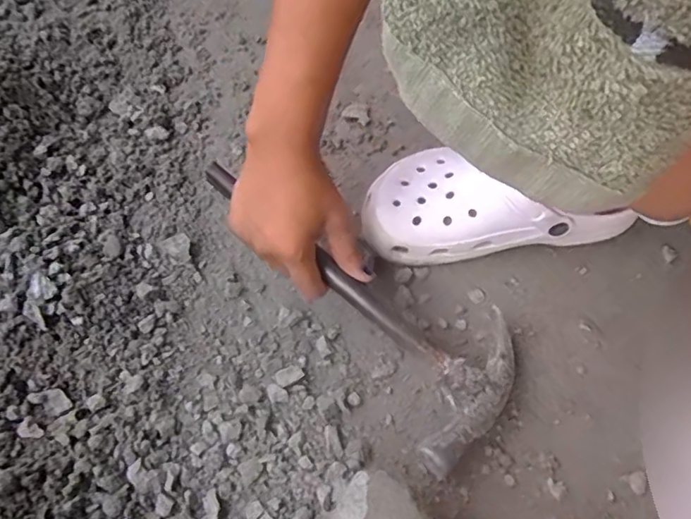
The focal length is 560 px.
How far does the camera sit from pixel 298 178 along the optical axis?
398mm

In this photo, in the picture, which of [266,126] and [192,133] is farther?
[192,133]

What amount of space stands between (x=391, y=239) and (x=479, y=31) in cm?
29.6

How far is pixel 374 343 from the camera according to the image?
460mm

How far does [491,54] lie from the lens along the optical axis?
17.3 cm

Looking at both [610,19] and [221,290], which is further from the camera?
[221,290]

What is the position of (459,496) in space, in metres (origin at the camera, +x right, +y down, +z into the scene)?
(0.082, 0.170, 0.404)

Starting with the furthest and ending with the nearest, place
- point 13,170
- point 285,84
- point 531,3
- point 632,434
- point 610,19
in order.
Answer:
point 13,170 > point 632,434 > point 285,84 > point 531,3 > point 610,19

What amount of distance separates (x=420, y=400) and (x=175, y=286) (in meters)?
0.226

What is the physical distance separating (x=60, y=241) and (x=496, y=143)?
0.406 meters

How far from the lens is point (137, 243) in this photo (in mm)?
498

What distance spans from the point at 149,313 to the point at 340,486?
0.208 m

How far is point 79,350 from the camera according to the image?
1.439 ft

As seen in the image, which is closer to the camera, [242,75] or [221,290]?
[221,290]

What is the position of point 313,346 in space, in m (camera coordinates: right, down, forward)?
(-0.026, 0.070, 0.456)

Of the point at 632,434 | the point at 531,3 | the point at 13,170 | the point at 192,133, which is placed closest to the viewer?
the point at 531,3

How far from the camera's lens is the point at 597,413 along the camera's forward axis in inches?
16.95

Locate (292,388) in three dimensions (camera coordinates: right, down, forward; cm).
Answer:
(-4.1, 10.0, 43.7)

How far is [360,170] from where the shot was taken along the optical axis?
1.754ft

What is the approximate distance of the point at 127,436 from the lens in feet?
1.342

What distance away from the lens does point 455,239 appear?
46.1 centimetres

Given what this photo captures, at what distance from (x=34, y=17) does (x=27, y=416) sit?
422mm

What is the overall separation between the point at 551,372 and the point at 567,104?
31.8cm
